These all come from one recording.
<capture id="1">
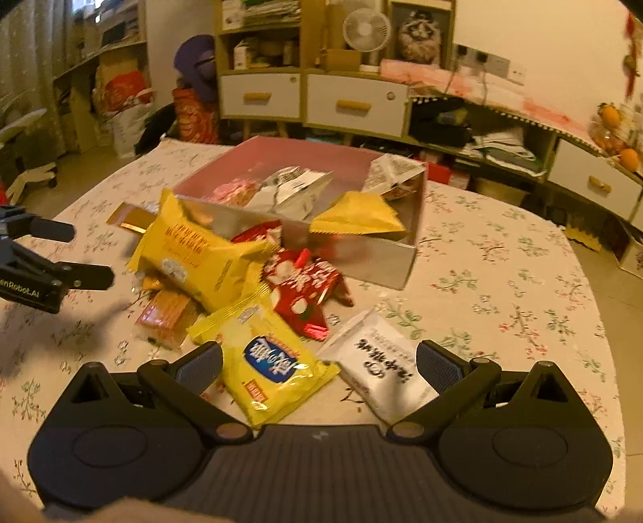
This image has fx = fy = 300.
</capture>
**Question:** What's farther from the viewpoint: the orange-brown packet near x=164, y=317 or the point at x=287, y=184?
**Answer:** The point at x=287, y=184.

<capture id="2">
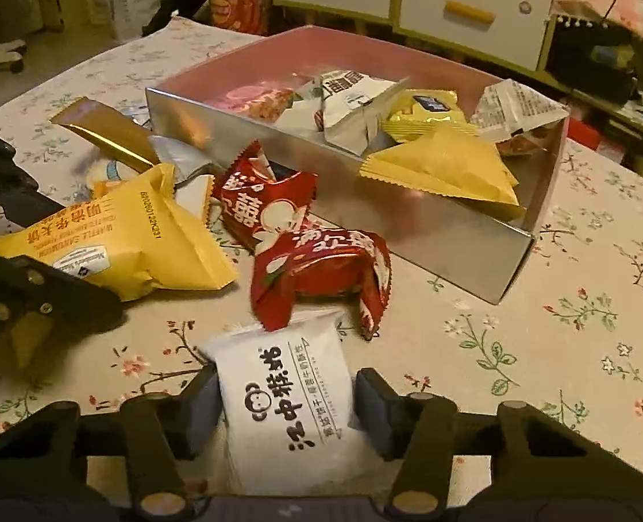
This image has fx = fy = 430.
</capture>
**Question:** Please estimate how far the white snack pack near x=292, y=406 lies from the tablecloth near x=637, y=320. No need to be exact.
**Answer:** 207 millimetres.

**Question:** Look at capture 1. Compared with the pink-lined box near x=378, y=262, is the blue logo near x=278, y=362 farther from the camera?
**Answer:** Nope.

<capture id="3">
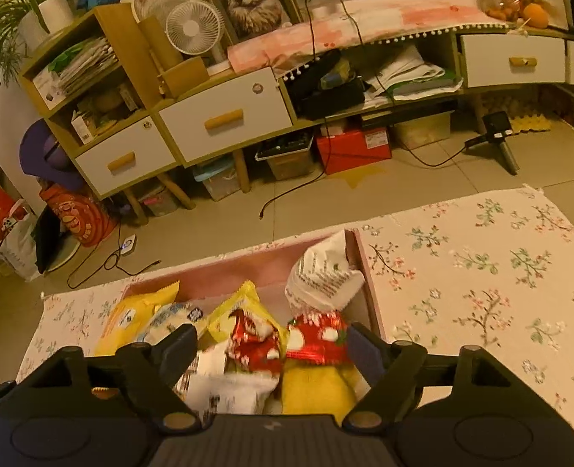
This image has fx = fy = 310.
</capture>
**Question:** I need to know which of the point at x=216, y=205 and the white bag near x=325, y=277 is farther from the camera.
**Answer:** The point at x=216, y=205.

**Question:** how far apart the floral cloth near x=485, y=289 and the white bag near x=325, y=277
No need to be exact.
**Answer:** 147 millimetres.

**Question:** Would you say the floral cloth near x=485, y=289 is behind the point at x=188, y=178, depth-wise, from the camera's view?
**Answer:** Nope.

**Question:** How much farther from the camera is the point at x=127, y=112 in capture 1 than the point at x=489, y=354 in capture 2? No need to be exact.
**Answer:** 1011 millimetres.

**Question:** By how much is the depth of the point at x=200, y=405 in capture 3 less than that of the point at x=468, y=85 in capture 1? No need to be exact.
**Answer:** 597 millimetres.

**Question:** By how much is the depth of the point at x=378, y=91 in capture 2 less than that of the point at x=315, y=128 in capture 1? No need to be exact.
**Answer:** 817 millimetres.

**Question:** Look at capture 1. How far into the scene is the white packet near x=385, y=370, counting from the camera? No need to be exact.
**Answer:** 174 millimetres.

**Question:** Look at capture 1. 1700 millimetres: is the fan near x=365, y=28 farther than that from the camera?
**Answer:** Nope.

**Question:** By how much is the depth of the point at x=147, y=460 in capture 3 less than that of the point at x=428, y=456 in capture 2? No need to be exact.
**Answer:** 30 millimetres.

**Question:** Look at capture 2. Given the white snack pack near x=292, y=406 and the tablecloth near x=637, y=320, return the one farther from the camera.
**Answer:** The tablecloth.

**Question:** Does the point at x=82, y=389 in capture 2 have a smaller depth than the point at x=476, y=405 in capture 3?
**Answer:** Nope.

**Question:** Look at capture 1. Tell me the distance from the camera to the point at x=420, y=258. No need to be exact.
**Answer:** 281 millimetres.

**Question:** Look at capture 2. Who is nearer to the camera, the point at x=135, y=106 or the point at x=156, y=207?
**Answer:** The point at x=156, y=207.

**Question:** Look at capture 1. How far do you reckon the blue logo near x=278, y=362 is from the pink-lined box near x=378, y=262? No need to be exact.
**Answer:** 115 millimetres.

